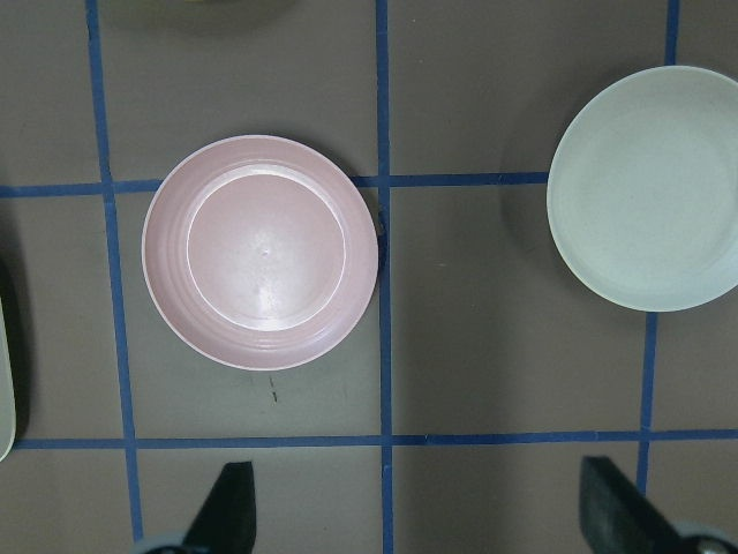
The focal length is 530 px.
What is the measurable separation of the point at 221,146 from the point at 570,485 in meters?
0.44

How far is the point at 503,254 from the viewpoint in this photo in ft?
1.56

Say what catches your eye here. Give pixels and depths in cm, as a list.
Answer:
- pink plate (261, 252): 47.7 cm

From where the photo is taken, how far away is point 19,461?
1.666ft

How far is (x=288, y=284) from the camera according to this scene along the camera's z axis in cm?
48.1

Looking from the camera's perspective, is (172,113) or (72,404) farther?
(72,404)

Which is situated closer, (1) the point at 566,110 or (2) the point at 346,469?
(1) the point at 566,110

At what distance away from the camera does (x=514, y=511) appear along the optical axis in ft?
1.68

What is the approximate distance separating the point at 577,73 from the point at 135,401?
491 mm

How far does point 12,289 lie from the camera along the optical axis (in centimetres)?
48.4

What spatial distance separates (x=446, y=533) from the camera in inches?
20.35

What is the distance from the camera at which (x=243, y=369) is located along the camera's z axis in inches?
19.49

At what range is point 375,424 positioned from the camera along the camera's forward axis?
50.1 centimetres

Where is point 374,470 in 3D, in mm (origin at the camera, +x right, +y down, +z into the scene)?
(2, 181, 508)

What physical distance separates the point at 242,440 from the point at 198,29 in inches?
14.45

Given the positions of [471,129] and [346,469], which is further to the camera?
[346,469]

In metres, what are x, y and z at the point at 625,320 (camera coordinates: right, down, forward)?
(0.230, 0.037, 0.485)

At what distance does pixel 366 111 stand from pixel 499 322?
22.2 cm
